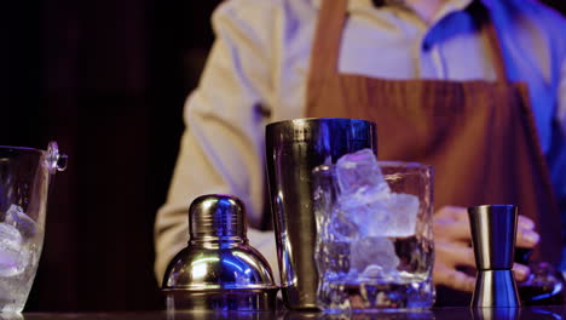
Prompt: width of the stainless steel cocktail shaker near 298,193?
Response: approx. 8.7 cm

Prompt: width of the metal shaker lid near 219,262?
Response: approx. 9.4 cm

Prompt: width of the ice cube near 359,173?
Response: approx. 3.6 cm

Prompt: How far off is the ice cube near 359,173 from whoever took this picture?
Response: approx. 93.7 cm

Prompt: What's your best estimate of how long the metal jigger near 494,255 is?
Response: approx. 8.1 cm

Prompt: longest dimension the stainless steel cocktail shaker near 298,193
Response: approx. 14.9 cm

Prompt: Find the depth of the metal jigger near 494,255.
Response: approx. 103.5 cm

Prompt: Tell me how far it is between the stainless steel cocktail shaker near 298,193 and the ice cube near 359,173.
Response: approx. 9.4 cm

